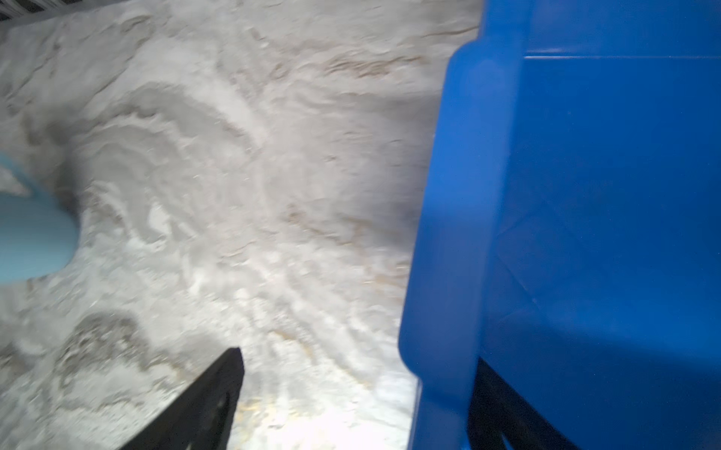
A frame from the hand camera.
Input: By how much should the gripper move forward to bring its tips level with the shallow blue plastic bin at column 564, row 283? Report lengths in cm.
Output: 4.1 centimetres
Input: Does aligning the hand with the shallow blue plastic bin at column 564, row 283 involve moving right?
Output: yes
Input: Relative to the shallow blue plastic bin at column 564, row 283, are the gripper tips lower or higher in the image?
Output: lower
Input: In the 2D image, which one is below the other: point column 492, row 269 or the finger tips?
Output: the finger tips
